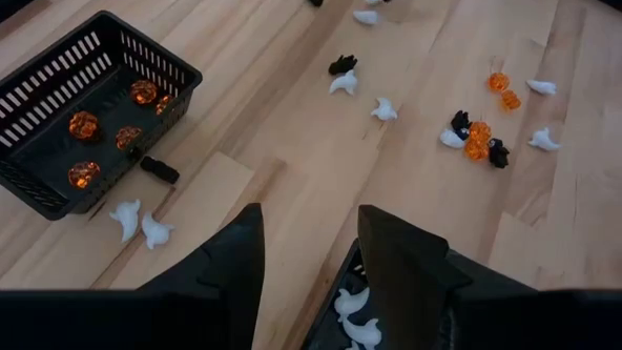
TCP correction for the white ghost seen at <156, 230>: Left by 5 in and down by 4 in.
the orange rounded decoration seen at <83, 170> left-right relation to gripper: Left.
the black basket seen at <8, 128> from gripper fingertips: 11 in.
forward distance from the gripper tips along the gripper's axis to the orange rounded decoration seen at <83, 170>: 7 in.
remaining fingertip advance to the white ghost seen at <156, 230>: 6 in.
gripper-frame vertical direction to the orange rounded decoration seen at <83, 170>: Down.
